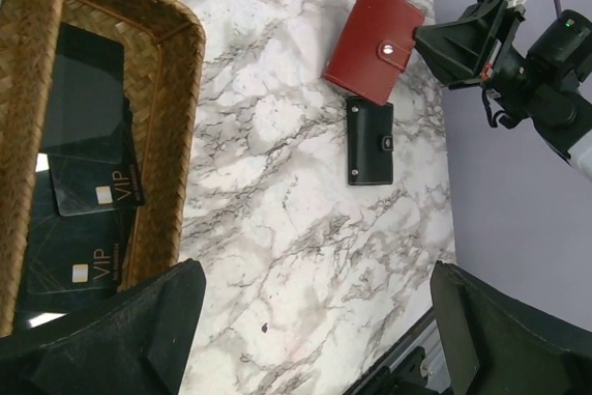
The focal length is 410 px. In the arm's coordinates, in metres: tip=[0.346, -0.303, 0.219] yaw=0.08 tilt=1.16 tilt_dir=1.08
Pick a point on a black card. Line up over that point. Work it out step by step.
Black card: at (88, 187)
Spot straight below the gripper: (102, 251)
Error right in the image ≈ -0.010 m
Error up in the image ≈ 0.041 m
Image right, in the arm's axes = (cos(yaw), sin(yaw)) = (cos(0.08), sin(0.08)) = (0.997, 0.080)
Image up, in the arm's axes = (-sin(yaw), cos(yaw)) = (-0.080, 0.997)
Move = error right · image right + error up · image up = -0.010 · (0.997, 0.080) + 0.041 · (-0.080, 0.997) = (-0.013, 0.040) m
Goal = tip + move = (0.346, -0.303) + (-0.013, 0.040) = (0.333, -0.263) m
Distance to move = √((-0.013)² + 0.040²) = 0.042 m
Lined up before moving (within 0.02 m)? 0.042 ≥ 0.02, so no
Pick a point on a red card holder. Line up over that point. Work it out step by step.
Red card holder: at (376, 44)
Spot straight below the gripper: (102, 251)
Error right in the image ≈ 0.243 m
Error up in the image ≈ 0.205 m
Image right, in the arm's axes = (cos(yaw), sin(yaw)) = (cos(0.08), sin(0.08)) = (0.997, 0.080)
Image up, in the arm's axes = (-sin(yaw), cos(yaw)) = (-0.080, 0.997)
Move = error right · image right + error up · image up = 0.243 · (0.997, 0.080) + 0.205 · (-0.080, 0.997) = (0.226, 0.224) m
Goal = tip + move = (0.346, -0.303) + (0.226, 0.224) = (0.572, -0.079) m
Distance to move = √(0.226² + 0.224²) = 0.318 m
Lined up before moving (within 0.02 m)? 0.318 ≥ 0.02, so no
